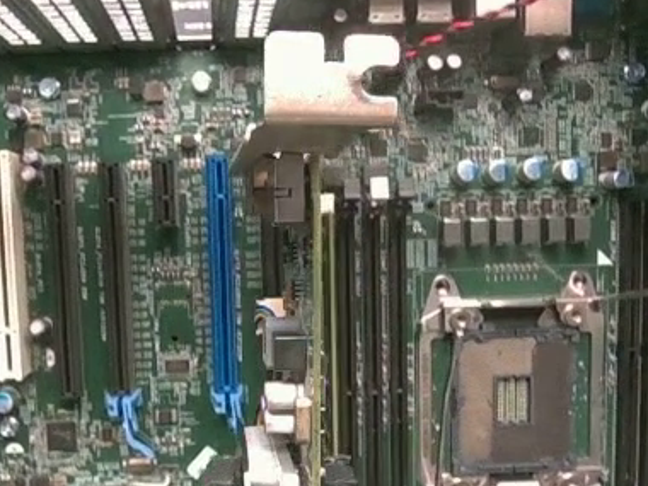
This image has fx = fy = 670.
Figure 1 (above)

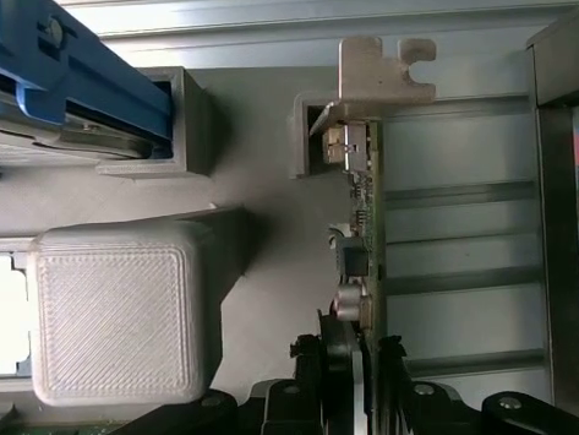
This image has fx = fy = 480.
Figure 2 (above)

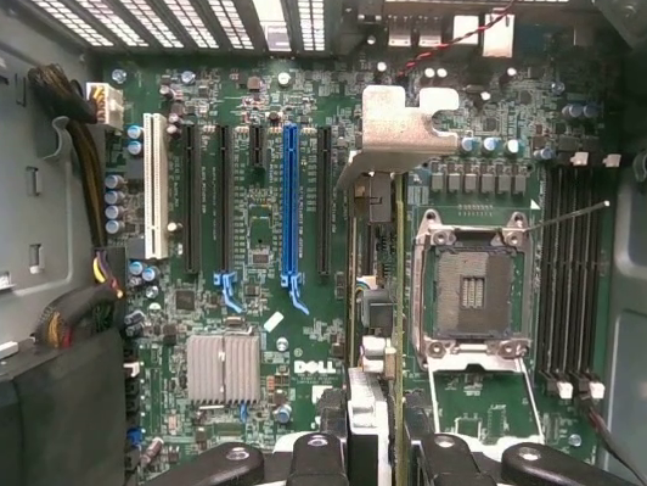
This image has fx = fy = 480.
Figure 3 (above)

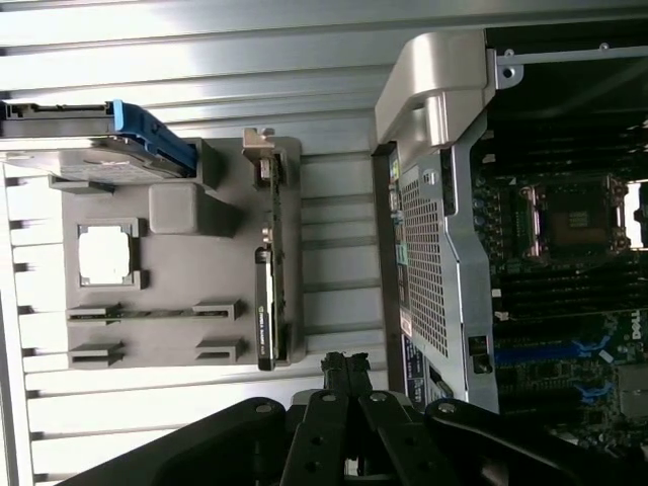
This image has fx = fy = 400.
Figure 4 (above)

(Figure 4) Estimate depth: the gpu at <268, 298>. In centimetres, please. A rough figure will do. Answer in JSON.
{"answer_cm": 29}
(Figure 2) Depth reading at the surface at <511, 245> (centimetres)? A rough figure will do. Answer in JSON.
{"answer_cm": 22}
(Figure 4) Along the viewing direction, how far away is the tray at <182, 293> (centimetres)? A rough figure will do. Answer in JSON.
{"answer_cm": 37}
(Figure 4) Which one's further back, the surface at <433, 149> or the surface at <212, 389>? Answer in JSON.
{"answer": "surface at <212, 389>"}
